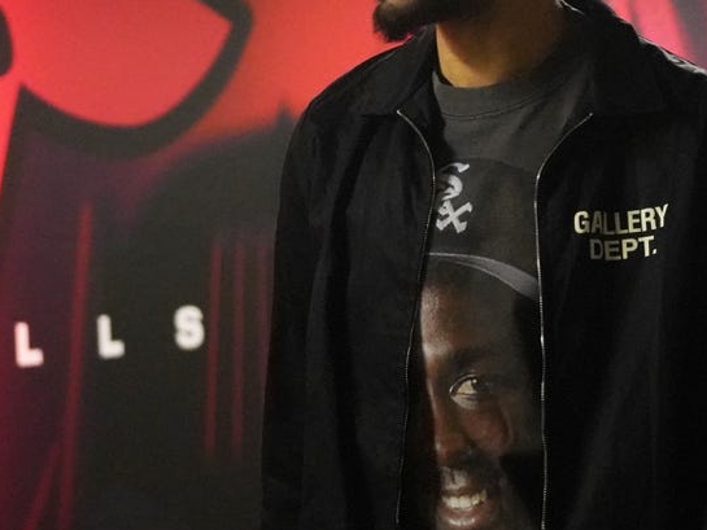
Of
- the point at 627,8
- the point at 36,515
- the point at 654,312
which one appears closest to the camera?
the point at 654,312

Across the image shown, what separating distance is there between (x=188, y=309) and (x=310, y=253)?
179cm

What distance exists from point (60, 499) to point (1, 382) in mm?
274

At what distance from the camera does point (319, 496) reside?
170cm

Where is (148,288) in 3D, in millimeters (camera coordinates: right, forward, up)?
(-424, 3477, -48)

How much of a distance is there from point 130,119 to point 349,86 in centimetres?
169

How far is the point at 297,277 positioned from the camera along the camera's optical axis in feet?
5.85

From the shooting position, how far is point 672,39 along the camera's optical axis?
15.6 ft

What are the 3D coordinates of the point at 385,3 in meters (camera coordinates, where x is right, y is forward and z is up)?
(0.03, 1.63, 0.26)

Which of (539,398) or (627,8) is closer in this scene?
(539,398)

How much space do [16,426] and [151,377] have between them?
33cm

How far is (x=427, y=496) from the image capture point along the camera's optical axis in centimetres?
163

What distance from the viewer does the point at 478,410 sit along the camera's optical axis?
161 centimetres

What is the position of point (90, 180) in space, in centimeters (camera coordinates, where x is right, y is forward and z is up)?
(-53, 338, 17)

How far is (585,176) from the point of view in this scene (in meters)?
1.61

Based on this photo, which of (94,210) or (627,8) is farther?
(627,8)

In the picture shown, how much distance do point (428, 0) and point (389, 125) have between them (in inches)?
6.5

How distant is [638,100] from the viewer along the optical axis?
1.61 m

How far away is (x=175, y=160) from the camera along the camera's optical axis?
3.50 metres

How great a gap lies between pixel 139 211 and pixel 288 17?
0.56 metres

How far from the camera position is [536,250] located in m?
1.60

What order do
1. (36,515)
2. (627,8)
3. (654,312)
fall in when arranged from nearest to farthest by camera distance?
1. (654,312)
2. (36,515)
3. (627,8)

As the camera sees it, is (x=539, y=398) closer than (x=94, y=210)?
Yes
